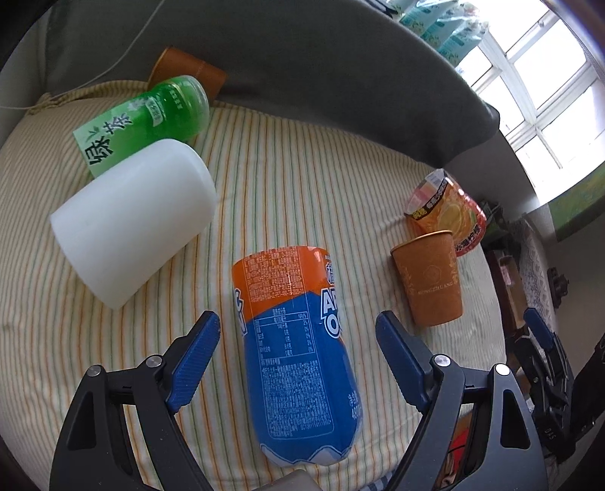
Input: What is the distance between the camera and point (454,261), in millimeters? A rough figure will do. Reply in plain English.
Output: Close to 186 mm.
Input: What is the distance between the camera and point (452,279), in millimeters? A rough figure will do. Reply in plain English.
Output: Close to 180 mm.
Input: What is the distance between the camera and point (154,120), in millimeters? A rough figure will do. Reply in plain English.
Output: Close to 131 mm.
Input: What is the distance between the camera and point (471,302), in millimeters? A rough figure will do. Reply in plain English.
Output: Close to 280 mm.
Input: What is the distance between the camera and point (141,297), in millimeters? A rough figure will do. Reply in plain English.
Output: Close to 131 mm.
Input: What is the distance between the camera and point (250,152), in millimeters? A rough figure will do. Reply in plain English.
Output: Close to 220 mm.
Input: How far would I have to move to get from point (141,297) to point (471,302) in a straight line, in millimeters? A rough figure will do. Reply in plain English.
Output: 406 mm or so.
